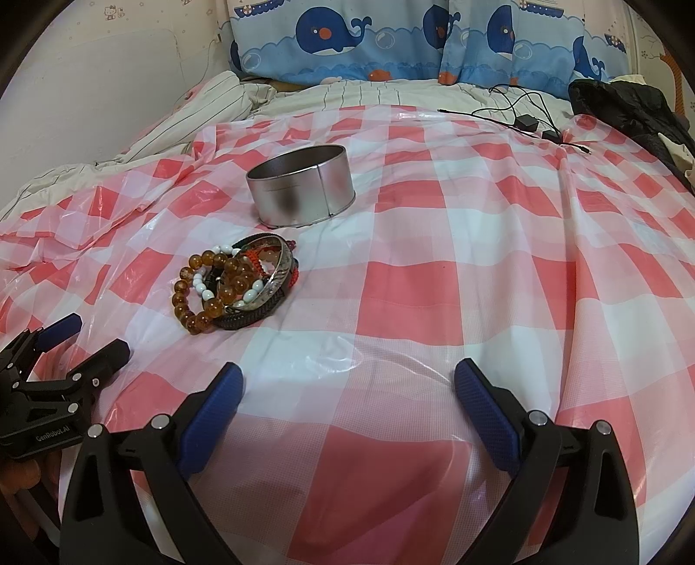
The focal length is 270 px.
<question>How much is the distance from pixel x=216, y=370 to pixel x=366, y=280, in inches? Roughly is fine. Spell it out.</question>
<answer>Four inches.</answer>
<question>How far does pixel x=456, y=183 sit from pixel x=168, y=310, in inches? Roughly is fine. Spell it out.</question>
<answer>Ten inches.</answer>
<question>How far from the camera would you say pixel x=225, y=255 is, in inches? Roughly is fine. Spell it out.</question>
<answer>Seven inches.</answer>
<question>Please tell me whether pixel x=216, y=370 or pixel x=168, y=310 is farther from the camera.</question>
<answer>Pixel x=168, y=310.</answer>
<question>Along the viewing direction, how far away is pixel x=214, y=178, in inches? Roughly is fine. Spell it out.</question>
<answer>Ten inches.</answer>
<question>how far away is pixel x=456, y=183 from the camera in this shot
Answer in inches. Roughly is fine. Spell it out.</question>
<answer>Eight inches.</answer>
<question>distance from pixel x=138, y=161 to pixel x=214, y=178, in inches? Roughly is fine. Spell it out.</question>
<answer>Eighteen inches.</answer>
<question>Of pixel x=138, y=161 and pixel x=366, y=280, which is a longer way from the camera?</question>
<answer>Pixel x=138, y=161.</answer>
